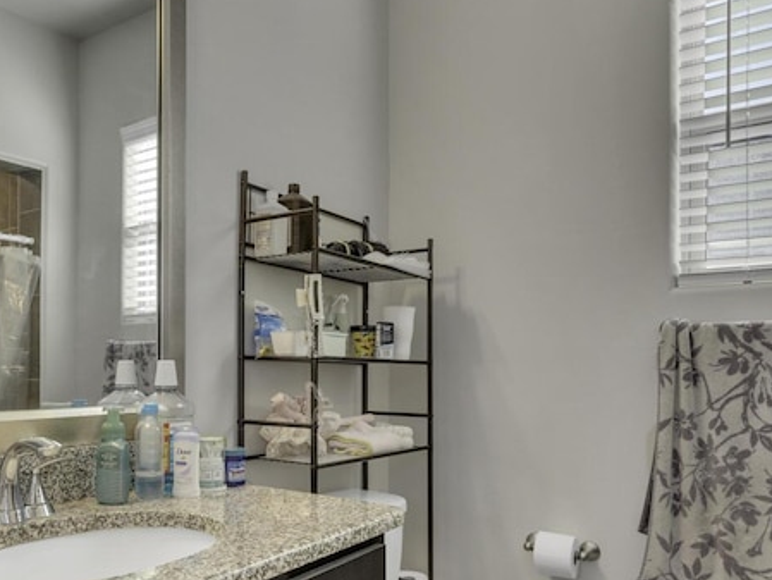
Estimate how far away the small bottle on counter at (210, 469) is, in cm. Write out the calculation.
Endpoints: (213, 436), (212, 493)
True size ≈ 11.4 cm
Size in pixels = √((213 − 212)² + (493 − 436)²) = 57 px
Focal length ≈ 690 px
Distance = focal length × true size / size in pixels = 690 × 11.4 / 57 = 138.0 cm
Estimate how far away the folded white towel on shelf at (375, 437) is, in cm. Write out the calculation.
Endpoints: (324, 440), (413, 432)
True size ≈ 23.8 cm
Size in pixels = √((413 − 324)² + (440 − 432)²) = 89 px
Distance = focal length × true size / size in pixels = 690 × 23.8 / 89 = 184.5 cm
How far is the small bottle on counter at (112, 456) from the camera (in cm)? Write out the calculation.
Endpoints: (112, 408), (112, 505)
True size ≈ 18.0 cm
Size in pixels = 505 − 408 = 97 px
Distance = focal length × true size / size in pixels = 690 × 18.0 / 97 = 128.0 cm
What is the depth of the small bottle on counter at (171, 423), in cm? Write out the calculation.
Endpoints: (155, 363), (172, 484)
True size ≈ 25.9 cm
Size in pixels = √((172 − 155)² + (484 − 363)²) = 122 px
Distance = focal length × true size / size in pixels = 690 × 25.9 / 122 = 146.5 cm
